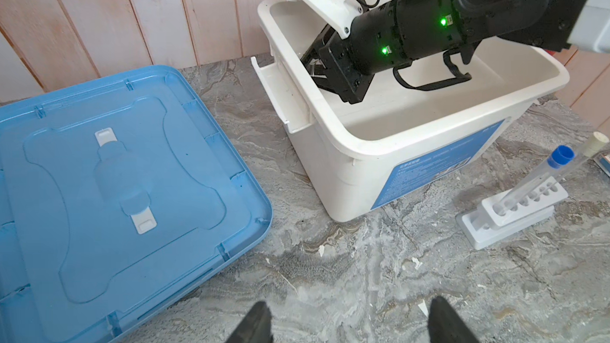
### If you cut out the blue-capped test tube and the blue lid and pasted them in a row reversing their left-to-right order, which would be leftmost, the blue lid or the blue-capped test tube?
The blue-capped test tube.

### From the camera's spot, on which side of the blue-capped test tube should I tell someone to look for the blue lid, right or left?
Left.

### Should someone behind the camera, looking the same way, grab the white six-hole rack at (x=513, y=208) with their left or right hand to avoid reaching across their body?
Right.

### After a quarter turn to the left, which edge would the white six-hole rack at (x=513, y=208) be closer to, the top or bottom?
Top.

